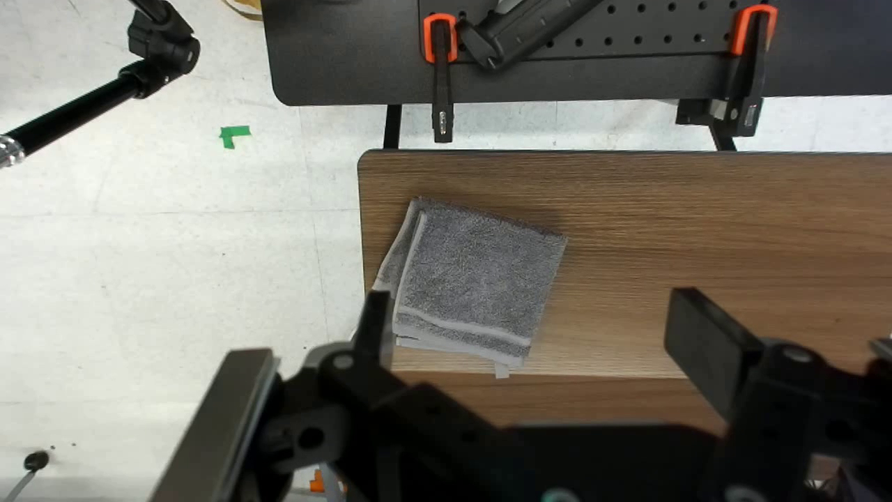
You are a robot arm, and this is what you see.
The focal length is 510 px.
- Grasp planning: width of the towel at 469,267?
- 18.4 centimetres
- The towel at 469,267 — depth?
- 55.2 centimetres
